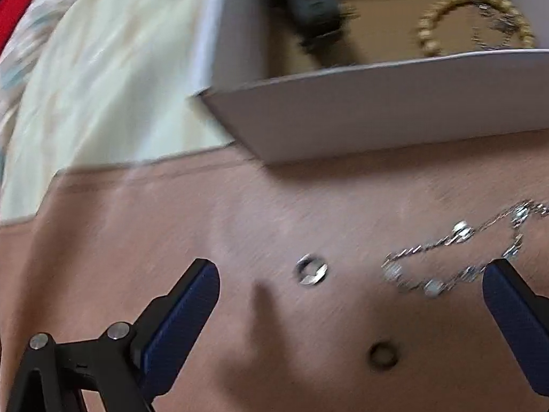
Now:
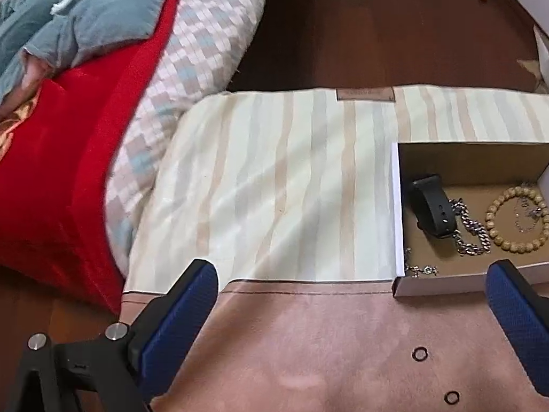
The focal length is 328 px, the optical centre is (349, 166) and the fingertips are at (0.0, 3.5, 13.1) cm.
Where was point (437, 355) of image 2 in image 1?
[346, 270]
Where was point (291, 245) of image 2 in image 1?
[117, 106]
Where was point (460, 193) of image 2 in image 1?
[369, 0]
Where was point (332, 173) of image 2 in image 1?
[182, 7]
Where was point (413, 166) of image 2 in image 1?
out of view
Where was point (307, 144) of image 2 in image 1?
out of view
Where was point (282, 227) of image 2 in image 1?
[111, 87]
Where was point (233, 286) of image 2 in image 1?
[55, 182]
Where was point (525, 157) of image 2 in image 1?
out of view
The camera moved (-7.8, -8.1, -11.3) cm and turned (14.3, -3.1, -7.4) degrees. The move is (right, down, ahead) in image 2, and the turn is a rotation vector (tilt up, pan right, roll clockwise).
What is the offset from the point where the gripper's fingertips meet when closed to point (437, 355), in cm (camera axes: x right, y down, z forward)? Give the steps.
In image 1: (346, 270)
Lens distortion: too large to triangulate
Depth ≈ 24.1 cm
Right of the camera ≈ 7.6 cm
Down from the camera ≈ 16.2 cm
Offset = (right, down, depth) - fingertips = (7.6, 16.2, 24.1) - (0.0, 3.5, 13.1) = (7.6, 12.7, 11.0) cm
Between the fingers? no
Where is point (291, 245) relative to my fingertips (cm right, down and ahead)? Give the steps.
In image 1: (117, 106)
Lens distortion: too large to triangulate
Depth ≈ 29.0 cm
Right of the camera ≈ -5.3 cm
Down from the camera ≈ 7.2 cm
Offset = (right, down, depth) - fingertips = (-5.3, 7.2, 29.0) - (0.0, 3.5, 13.1) = (-5.3, 3.7, 15.9) cm
Between the fingers? no
